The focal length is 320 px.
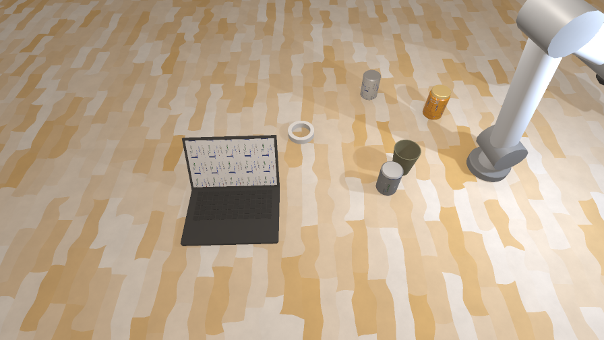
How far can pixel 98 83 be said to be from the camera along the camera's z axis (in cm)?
153.6

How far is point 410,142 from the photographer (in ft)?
3.74

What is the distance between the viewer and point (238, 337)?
2.901ft

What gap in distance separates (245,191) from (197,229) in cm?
20.4

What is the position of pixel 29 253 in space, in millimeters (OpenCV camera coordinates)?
(-877, 268, 1040)

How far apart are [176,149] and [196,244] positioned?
1.432ft

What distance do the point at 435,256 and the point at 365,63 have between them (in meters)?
0.99

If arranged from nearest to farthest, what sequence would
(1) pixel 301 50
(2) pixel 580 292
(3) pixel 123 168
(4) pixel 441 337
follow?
(4) pixel 441 337 → (2) pixel 580 292 → (3) pixel 123 168 → (1) pixel 301 50

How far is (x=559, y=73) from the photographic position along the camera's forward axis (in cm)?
151.1

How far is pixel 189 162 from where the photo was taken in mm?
1113

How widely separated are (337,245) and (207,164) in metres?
0.52

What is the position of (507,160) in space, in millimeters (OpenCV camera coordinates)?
(685, -30, 1077)

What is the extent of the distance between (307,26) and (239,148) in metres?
1.03

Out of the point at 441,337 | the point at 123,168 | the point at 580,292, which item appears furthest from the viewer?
the point at 123,168

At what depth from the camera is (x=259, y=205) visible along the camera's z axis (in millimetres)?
1112

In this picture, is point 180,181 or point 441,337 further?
point 180,181

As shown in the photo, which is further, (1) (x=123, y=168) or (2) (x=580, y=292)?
(1) (x=123, y=168)

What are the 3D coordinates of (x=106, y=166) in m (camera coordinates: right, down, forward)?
(-0.752, -0.012, 1.240)

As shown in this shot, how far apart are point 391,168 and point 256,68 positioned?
0.88 metres

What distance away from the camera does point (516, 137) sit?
1007 mm

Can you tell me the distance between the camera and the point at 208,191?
45.33 inches

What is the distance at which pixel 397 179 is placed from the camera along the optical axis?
41.52 inches
